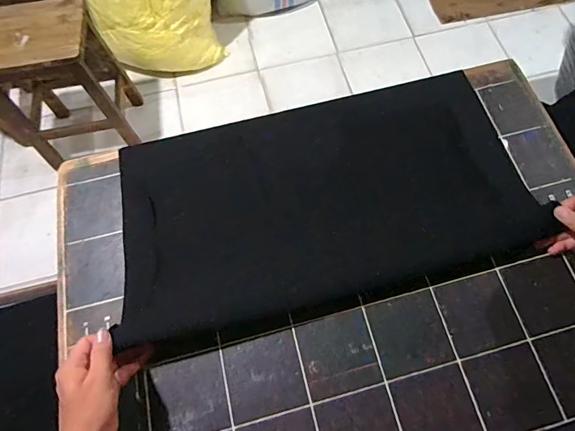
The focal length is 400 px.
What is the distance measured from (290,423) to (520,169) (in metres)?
0.501

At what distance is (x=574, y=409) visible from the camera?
466 millimetres

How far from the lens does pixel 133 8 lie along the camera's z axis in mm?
1670

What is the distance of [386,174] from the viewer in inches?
23.84

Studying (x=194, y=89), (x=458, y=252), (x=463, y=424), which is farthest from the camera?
(x=194, y=89)

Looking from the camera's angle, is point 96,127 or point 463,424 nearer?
point 463,424

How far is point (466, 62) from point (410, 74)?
34.7cm

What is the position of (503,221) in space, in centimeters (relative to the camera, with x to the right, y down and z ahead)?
(32.3, 0.9, 56.7)

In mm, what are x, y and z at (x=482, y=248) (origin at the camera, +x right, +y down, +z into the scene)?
(285, 48, 555)

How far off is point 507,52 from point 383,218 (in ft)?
6.169

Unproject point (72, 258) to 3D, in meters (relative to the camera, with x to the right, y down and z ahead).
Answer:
(-0.309, 0.063, 0.603)

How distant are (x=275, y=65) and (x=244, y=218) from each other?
161.9 cm

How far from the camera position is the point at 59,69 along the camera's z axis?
179.2 cm

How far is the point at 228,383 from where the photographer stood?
20.47 inches

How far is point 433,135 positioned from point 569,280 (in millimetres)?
290

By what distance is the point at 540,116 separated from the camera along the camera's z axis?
2.041ft

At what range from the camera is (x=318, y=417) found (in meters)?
0.493

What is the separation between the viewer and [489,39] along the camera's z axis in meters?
1.972

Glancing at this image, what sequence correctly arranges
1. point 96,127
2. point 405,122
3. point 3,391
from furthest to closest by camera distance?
point 96,127
point 3,391
point 405,122

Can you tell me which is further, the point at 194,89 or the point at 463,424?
the point at 194,89

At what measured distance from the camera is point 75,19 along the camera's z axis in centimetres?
137.3

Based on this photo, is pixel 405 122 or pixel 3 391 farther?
pixel 3 391

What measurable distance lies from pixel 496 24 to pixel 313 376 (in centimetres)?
214.0
